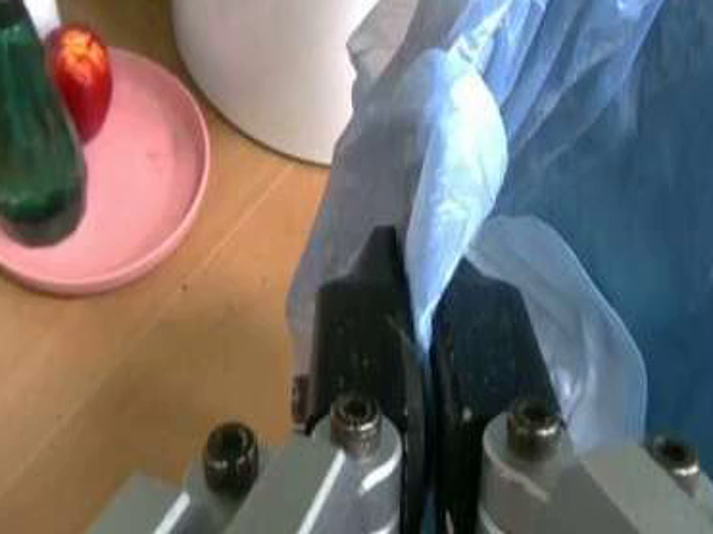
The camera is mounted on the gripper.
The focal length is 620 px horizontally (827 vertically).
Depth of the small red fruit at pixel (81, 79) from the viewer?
0.537 metres
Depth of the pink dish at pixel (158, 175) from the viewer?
0.586 metres
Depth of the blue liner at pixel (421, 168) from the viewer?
0.110 metres
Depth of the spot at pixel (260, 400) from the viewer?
0.518 metres
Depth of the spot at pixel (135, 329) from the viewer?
0.521 metres
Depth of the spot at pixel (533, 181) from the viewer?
0.230 metres
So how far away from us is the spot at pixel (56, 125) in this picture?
0.490 metres
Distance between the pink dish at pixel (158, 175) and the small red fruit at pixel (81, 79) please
0.091 metres
